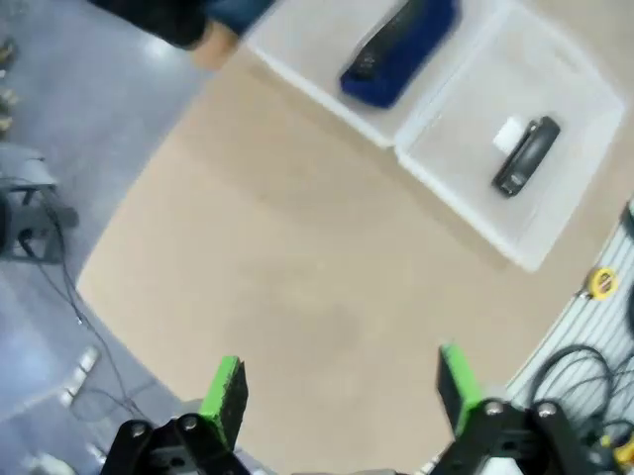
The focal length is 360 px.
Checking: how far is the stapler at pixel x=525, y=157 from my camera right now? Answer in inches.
Roughly 14.7 inches.
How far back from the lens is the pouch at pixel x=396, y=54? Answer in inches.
Roughly 14.0 inches.
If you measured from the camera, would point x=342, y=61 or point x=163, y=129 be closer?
Point x=342, y=61.
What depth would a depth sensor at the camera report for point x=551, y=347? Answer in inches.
Roughly 22.8 inches.
